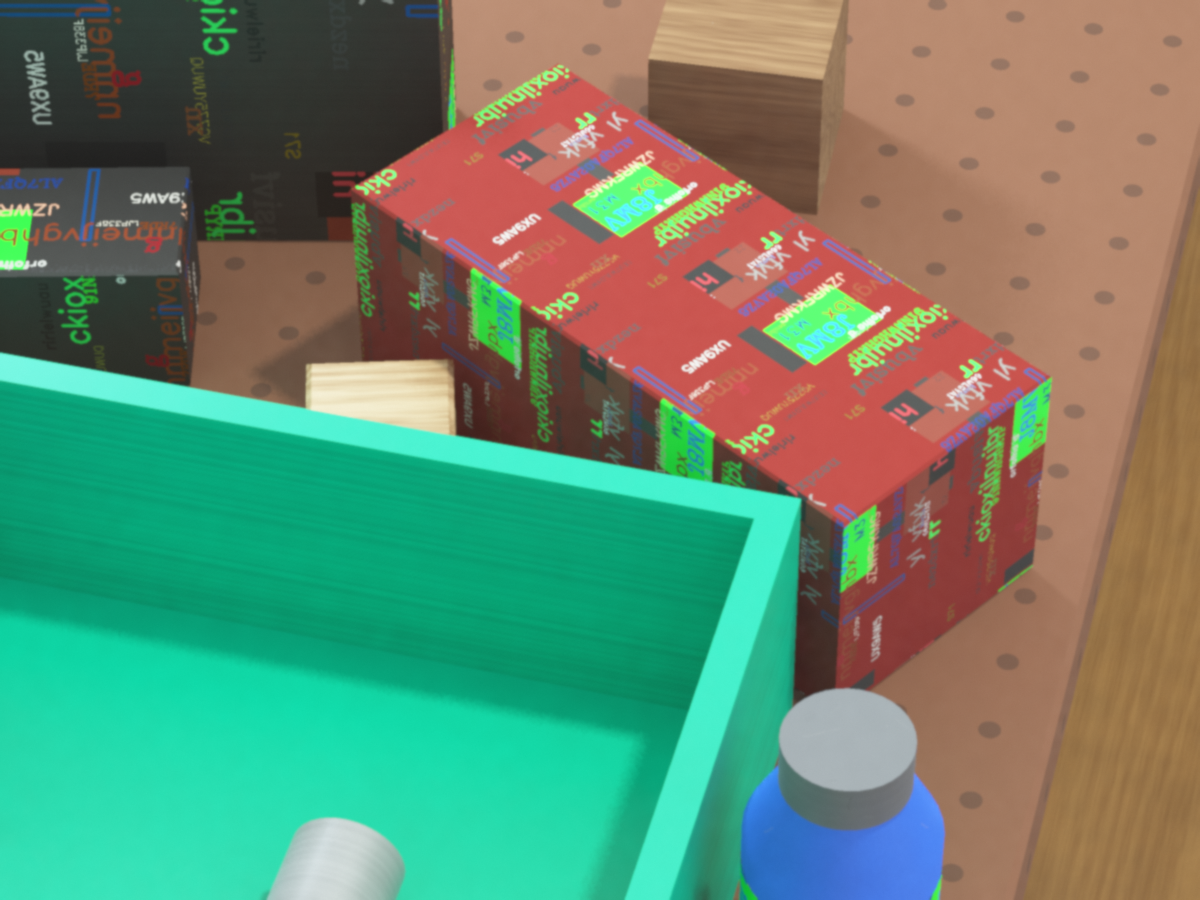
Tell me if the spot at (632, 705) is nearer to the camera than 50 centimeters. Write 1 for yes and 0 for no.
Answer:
0
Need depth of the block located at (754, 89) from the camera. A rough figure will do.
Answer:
111 centimeters
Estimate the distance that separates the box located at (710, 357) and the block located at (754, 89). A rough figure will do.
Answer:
14 centimeters
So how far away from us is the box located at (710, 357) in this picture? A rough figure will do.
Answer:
99 centimeters
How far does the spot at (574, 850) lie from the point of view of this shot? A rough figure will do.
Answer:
96 centimeters
